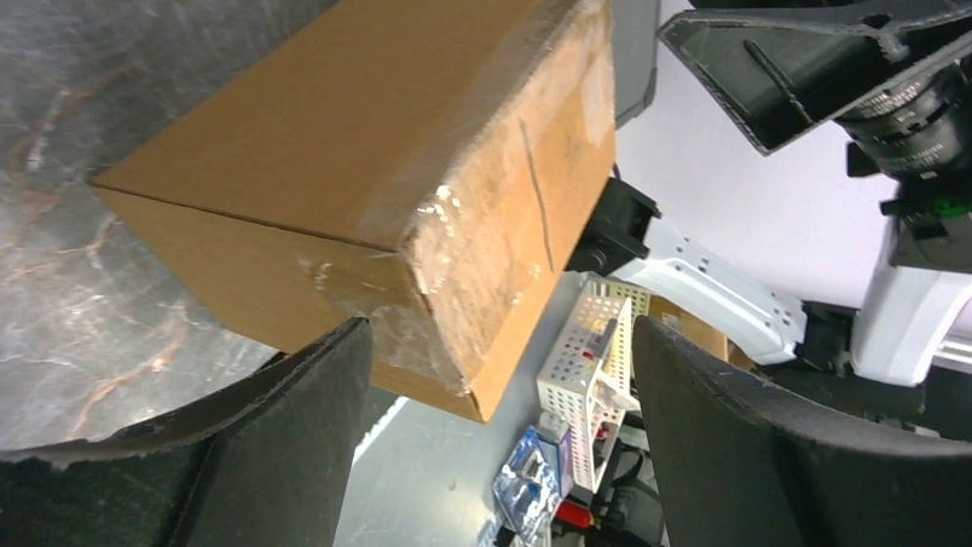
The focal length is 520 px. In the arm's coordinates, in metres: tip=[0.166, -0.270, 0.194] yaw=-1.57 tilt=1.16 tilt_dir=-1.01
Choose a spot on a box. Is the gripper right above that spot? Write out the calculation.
Box: at (375, 184)
Where the gripper would land: (345, 286)
Error right in the image ≈ 0.012 m
Error up in the image ≈ 0.033 m
Image right, in the arm's axes = (cos(yaw), sin(yaw)) = (cos(-1.57), sin(-1.57)) = (0.001, -1.000)
Image up, in the arm's axes = (-sin(yaw), cos(yaw)) = (1.000, 0.001)
Move = error right × image right + error up × image up = 0.012 × (0.001, -1.000) + 0.033 × (1.000, 0.001) = (0.033, -0.012) m
New position = tip + move = (0.166, -0.270) + (0.033, -0.012) = (0.199, -0.282) m
Length of the move = √(0.033² + (-0.012)²) = 0.035 m
Lined up (within 0.02 m)? 0.035 ≥ 0.02, so no
